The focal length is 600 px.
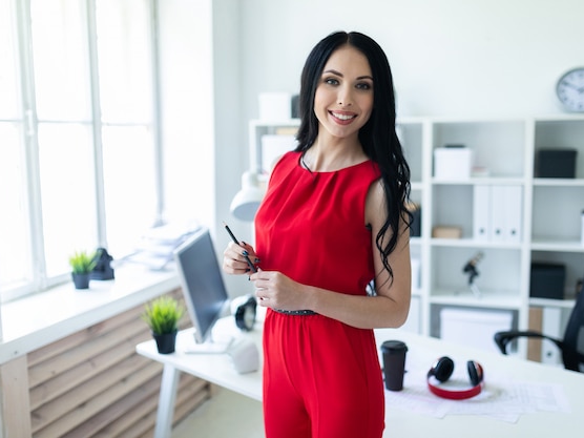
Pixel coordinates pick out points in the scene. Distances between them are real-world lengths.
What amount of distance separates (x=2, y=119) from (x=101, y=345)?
39.4 inches

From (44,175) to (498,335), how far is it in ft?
6.80

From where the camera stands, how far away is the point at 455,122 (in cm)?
344

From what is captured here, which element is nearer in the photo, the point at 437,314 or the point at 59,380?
the point at 59,380

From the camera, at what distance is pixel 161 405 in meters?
2.26

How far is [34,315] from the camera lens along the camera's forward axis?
234 centimetres

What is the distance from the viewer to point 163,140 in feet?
11.6

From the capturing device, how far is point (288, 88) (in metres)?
3.80

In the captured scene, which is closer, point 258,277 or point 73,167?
point 258,277

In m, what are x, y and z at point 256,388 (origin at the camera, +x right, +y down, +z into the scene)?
(-0.11, 0.54, 1.92)

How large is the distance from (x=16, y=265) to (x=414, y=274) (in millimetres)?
2080

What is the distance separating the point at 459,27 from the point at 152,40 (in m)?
1.75

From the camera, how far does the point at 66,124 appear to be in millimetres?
2794

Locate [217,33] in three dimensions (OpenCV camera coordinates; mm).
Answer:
(-428, -1075, 3489)

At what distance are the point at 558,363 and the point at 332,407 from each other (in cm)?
247

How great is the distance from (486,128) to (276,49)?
54.2 inches

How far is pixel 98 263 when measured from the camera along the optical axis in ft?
9.29

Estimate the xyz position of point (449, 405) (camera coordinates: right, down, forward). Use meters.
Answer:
(0.47, 0.56, 1.79)

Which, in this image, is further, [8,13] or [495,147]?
[495,147]

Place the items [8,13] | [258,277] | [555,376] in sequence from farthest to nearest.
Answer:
[8,13] → [555,376] → [258,277]

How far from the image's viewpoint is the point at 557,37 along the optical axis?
3.29m

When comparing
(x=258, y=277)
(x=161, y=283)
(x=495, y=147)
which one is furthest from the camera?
(x=495, y=147)

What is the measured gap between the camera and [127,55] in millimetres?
3244
